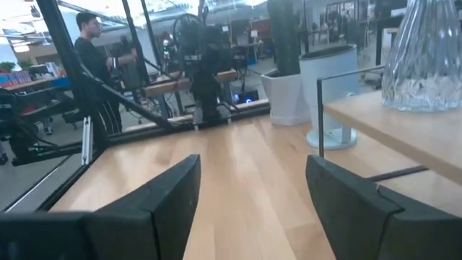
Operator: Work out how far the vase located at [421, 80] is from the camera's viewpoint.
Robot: Approx. 8.6 inches
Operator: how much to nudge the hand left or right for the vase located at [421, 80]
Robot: Right by 6.7 inches
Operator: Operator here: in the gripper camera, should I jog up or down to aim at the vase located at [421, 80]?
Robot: Up
